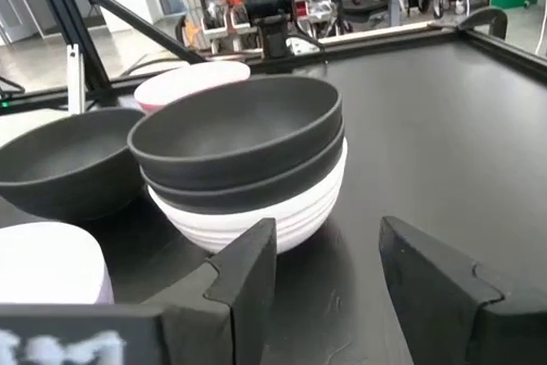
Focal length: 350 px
Prompt: Camera distance of the black bowl at (61,160)?
Response: 38.8 cm

Prompt: What is the fingertip distance to the white plastic bowl at (27,263)?
Response: 23.4 cm

Prompt: How far should the hand move laterally to line up with the black bowl at (61,160)?
Response: 27.0 cm left

